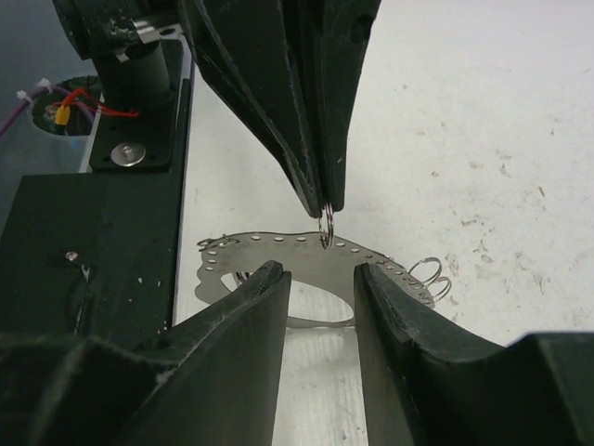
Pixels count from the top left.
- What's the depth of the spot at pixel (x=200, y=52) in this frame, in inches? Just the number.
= 5.6
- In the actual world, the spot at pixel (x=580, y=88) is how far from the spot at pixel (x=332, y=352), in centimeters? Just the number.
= 47.3
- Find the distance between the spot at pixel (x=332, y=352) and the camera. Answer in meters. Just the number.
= 0.291
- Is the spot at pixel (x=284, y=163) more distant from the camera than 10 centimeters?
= Yes.
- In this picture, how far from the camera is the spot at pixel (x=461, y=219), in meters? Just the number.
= 0.363
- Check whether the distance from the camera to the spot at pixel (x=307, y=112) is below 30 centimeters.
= Yes.
